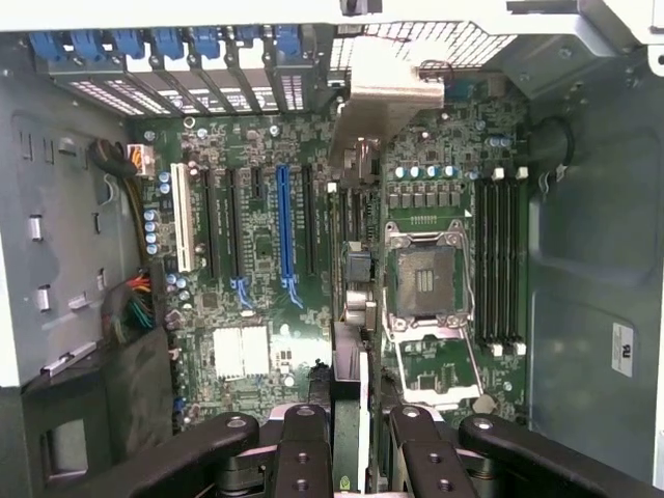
Depth-wise, which is further back, the spot at pixel (598, 60) or the processor socket at pixel (425, 274)? Tell me briefly.

Looks like the processor socket at pixel (425, 274).

Need to know the nearer one: the gpu at pixel (349, 379) or the spot at pixel (222, 153). Answer in a sentence.

That's the gpu at pixel (349, 379).

Tell me how far into the scene the spot at pixel (562, 272) sits, measured from the camera. Tell me briefly.

30.4 centimeters or so.

From where this photo was taken, how far away is the spot at pixel (137, 360)? Tell me briefly.

Estimated at 27.0 centimeters.

Find the distance between the spot at pixel (457, 107) and the camera. Tell me briefly.

33.5 centimeters or so.

What distance separates the spot at pixel (506, 120) from the camera? Answer in a sentence.

Its depth is about 33.9 centimeters.

